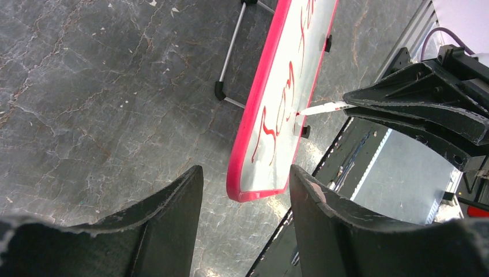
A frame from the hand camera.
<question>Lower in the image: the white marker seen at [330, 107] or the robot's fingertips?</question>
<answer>the robot's fingertips</answer>
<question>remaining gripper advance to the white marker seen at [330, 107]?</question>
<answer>4.6 in</answer>
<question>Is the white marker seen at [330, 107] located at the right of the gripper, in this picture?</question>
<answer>yes</answer>
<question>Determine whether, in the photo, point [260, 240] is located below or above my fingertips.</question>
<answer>below</answer>
